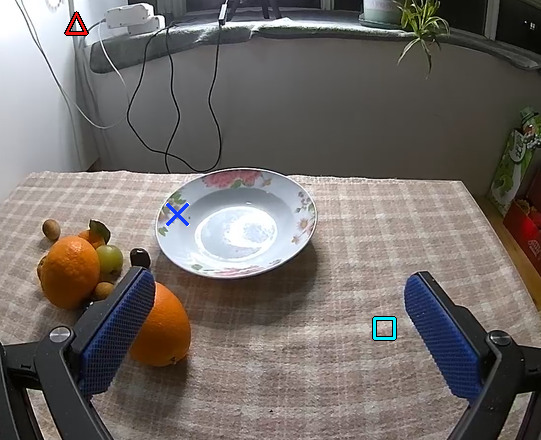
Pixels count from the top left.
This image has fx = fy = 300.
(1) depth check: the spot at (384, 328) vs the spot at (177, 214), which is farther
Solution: The spot at (177, 214).
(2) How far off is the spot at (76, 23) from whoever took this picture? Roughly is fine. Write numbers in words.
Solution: Fifty-one centimetres.
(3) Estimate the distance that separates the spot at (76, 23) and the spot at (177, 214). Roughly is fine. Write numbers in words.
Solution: Sixty-three centimetres.
